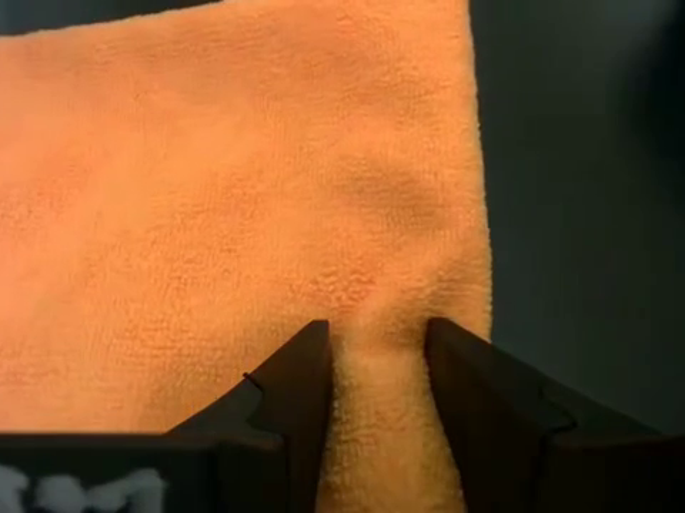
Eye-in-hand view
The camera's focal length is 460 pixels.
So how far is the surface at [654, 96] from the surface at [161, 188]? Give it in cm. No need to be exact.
14 cm
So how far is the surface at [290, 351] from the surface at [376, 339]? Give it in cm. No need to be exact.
2 cm
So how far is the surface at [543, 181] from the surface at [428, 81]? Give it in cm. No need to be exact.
4 cm
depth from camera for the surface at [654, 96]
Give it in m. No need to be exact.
0.14 m
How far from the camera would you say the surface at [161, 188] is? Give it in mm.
122 mm
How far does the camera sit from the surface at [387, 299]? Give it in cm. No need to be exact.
10 cm
